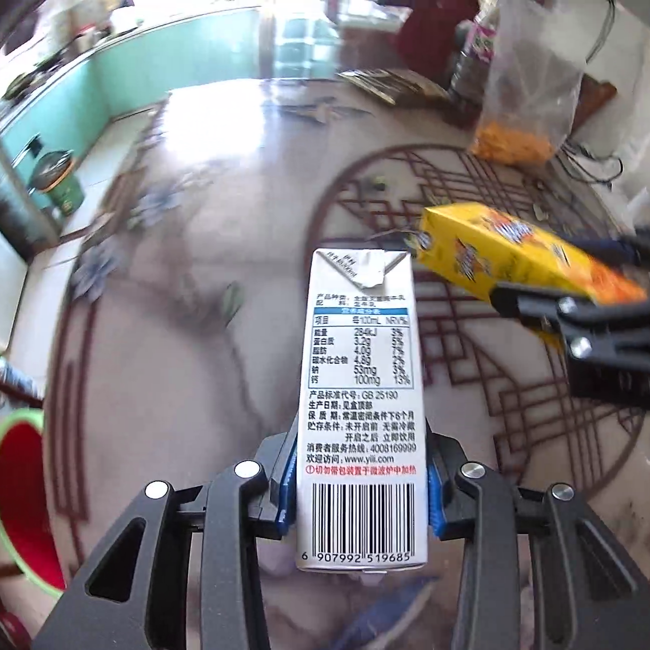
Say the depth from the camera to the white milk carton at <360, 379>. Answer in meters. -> Depth: 0.091 m.
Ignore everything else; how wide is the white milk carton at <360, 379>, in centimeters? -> Best guess: 3.7 cm.
